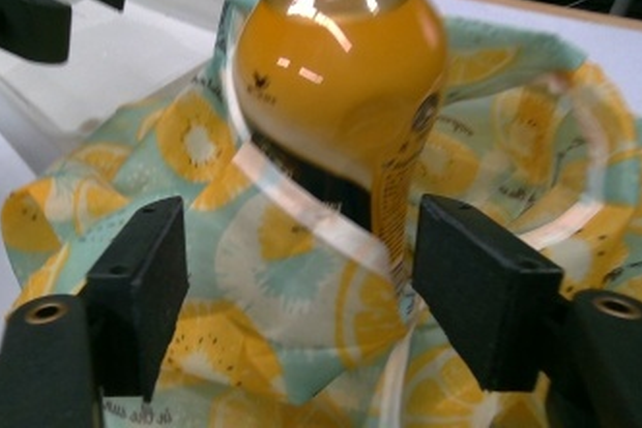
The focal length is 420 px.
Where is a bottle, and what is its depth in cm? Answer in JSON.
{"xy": [339, 70], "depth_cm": 9.6}
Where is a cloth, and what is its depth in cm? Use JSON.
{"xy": [281, 254], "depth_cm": 12.8}
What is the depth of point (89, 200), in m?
0.18
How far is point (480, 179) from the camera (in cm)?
21.0
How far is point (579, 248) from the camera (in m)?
0.14
